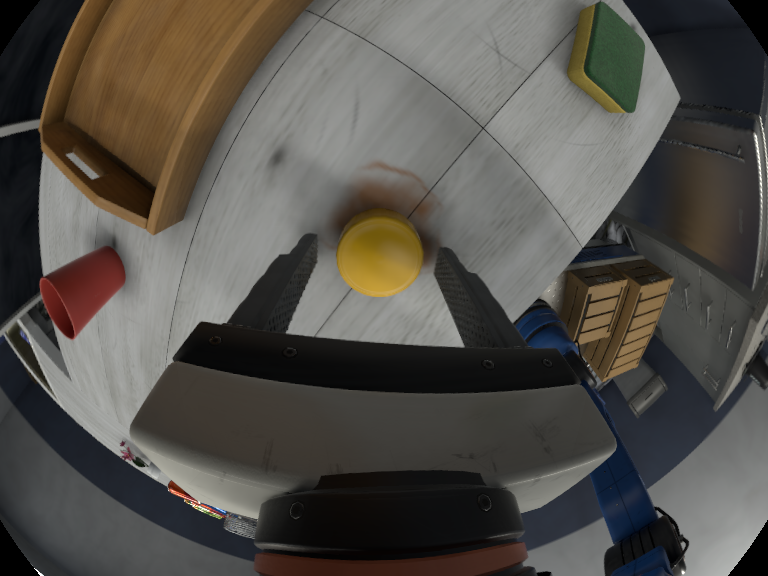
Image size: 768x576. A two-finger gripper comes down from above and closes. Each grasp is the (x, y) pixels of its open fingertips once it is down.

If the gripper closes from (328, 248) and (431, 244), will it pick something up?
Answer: Yes

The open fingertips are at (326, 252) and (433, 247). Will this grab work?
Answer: Yes

